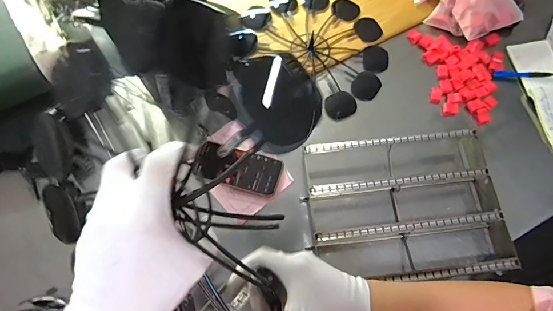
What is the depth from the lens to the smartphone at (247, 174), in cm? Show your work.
Opposite edges: (199, 158), (279, 179)
Actual size across the line of sight ≈ 15.0 cm
Size in pixels = √((279 − 199)² + (179 − 158)²) = 83 px
Focal length ≈ 360 px
Distance from the camera = focal length × actual size ÷ size in pixels = 360 × 15.0 ÷ 83 = 65.1 cm
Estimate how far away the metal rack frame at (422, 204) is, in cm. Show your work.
Opposite edges: (299, 200), (498, 200)
Actual size across the line of sight ≈ 33.8 cm
Size in pixels = 498 − 299 = 199 px
Distance from the camera = focal length × actual size ÷ size in pixels = 360 × 33.8 ÷ 199 = 61.1 cm
